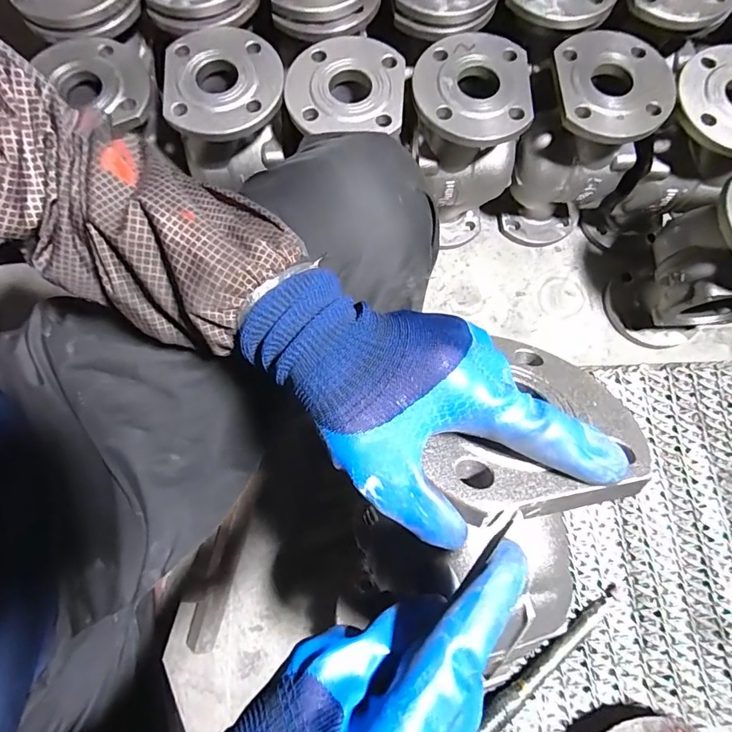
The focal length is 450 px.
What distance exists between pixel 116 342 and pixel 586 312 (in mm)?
717

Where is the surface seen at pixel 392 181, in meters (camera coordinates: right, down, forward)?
(0.016, -0.111, 0.269)

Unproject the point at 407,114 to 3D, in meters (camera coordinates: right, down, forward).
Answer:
(0.061, -0.372, 0.659)

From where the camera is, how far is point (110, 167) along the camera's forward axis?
234 mm

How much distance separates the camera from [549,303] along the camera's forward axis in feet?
2.531

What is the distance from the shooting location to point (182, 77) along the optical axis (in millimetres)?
540

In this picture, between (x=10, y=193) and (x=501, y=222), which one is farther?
(x=501, y=222)

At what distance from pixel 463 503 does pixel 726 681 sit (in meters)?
0.490

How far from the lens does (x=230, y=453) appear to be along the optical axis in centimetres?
35.8

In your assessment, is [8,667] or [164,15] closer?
[8,667]

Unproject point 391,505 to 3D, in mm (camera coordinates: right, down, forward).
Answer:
(12, 64, 207)

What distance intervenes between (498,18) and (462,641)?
693 millimetres

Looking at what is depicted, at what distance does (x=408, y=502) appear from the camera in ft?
0.674

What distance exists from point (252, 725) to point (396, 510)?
4.14 inches

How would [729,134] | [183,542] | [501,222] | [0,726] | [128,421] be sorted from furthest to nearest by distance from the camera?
[501,222], [729,134], [183,542], [128,421], [0,726]

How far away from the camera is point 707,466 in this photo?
20.38 inches

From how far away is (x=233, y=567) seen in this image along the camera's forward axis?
0.647m

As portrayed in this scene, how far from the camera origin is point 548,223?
78.5 cm

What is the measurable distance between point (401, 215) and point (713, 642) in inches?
21.80

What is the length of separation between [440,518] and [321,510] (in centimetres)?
52.0

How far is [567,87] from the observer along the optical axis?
1.820ft

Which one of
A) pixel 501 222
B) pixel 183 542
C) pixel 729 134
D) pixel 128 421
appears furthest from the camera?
pixel 501 222

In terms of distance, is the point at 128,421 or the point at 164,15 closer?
the point at 128,421
